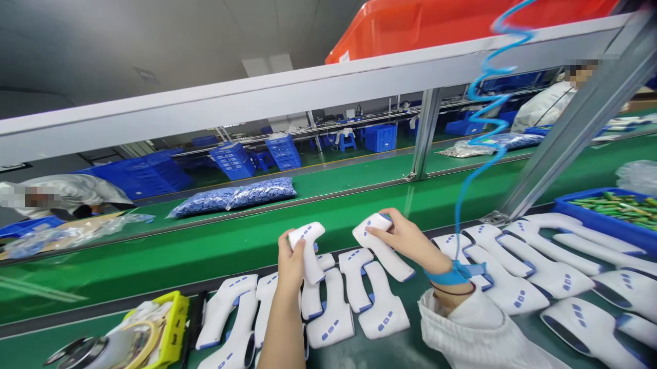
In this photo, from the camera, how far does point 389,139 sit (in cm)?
340.6

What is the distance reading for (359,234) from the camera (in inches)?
12.67

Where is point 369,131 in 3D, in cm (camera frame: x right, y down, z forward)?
(110.3, -171.2, 373.1)

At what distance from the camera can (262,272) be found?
410mm

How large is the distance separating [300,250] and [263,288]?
179 millimetres

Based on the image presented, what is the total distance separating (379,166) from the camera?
1.031m

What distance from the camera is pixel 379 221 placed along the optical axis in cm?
30.3

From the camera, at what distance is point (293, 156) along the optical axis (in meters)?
3.452

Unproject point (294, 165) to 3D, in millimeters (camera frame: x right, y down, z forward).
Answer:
(-610, -623, 3546)

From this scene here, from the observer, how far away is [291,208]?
622 mm

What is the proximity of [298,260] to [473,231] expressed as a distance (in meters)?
0.449

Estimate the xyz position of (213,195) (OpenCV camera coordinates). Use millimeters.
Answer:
(-554, 59, 814)

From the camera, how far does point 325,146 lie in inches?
186.15

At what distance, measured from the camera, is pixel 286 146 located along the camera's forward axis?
10.191 feet
